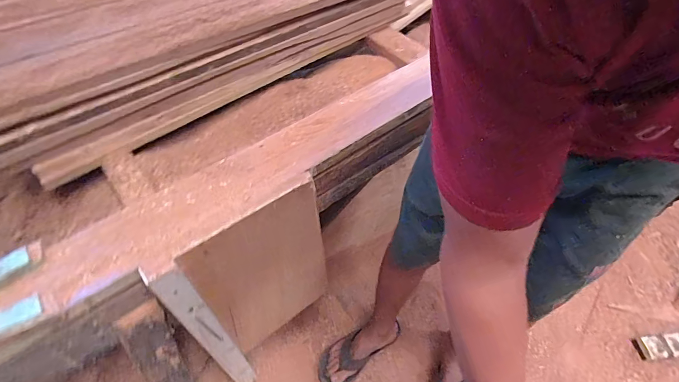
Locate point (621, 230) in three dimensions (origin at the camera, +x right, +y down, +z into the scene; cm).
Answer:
(41.0, 5.8, 52.9)

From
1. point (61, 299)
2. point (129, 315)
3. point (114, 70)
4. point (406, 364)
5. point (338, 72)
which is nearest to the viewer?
point (61, 299)

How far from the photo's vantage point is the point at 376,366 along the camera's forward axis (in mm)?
1065

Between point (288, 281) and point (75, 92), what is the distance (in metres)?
0.550

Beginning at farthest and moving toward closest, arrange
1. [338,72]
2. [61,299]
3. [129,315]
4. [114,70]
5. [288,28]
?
[338,72], [288,28], [114,70], [129,315], [61,299]

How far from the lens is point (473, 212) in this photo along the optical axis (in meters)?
0.264

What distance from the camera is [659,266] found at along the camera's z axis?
1.316 meters

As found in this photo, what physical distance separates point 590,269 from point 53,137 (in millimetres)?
929

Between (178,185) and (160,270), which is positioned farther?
(178,185)

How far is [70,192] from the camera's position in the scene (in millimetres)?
768

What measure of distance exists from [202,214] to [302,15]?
1.603 feet

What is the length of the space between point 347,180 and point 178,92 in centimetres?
38.4

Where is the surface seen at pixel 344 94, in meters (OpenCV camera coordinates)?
(0.012, -0.242, 0.911)

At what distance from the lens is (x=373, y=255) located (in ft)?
4.155

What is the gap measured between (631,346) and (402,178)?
86.7 cm

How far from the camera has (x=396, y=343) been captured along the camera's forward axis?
1.110m

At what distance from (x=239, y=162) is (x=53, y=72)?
1.133 ft

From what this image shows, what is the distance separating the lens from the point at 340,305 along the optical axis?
1.176 m

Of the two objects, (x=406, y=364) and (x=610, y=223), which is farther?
(x=406, y=364)

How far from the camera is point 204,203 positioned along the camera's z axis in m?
0.592

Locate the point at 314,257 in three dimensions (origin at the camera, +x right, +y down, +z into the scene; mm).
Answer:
(-59, 155, 848)

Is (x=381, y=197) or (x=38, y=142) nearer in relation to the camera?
(x=38, y=142)

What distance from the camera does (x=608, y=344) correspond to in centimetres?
112.0
